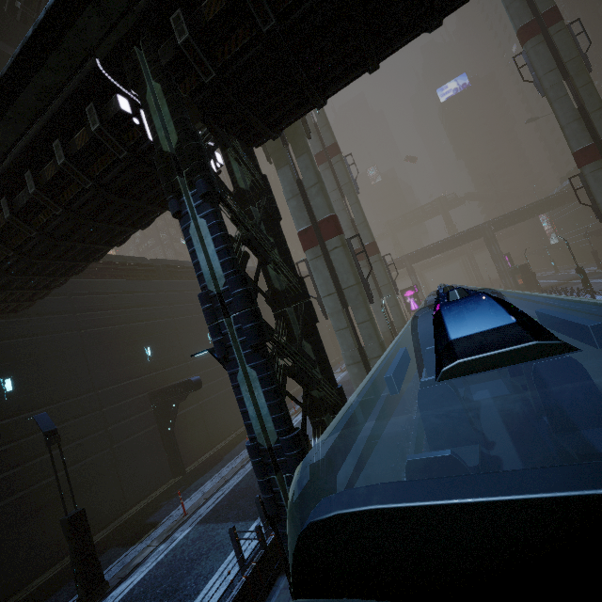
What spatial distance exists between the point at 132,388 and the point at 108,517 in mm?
5815

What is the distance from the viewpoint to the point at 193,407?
19.6 meters

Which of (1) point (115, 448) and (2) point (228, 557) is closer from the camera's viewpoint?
(2) point (228, 557)

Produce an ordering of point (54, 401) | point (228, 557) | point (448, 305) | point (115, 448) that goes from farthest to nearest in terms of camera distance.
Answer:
1. point (115, 448)
2. point (54, 401)
3. point (228, 557)
4. point (448, 305)

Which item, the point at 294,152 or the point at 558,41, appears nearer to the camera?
the point at 294,152

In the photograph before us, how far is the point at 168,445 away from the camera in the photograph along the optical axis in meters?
16.9

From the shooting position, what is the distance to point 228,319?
5789 millimetres

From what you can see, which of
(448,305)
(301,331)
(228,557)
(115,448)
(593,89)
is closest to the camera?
(448,305)

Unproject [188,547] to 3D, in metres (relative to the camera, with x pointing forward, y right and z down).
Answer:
(9.70, -3.62, 7.96)

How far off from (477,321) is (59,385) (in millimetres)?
17621

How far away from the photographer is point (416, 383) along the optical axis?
14.5 meters

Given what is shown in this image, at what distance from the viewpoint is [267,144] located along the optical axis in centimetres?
1603

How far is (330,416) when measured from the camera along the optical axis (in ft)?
25.3

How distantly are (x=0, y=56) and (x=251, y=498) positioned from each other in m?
27.5

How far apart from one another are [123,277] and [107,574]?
14778 mm

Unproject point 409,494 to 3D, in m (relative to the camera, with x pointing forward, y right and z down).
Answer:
(1.01, 0.36, 0.65)

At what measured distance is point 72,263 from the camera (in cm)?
1019

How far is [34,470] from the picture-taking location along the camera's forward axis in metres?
12.0

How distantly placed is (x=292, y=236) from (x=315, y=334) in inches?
2763

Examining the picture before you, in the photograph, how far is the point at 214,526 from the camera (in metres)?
10.4

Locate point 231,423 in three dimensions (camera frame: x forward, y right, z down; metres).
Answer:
(22.23, -5.11, 9.07)

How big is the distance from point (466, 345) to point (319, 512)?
110 cm

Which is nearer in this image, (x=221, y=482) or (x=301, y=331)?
(x=301, y=331)
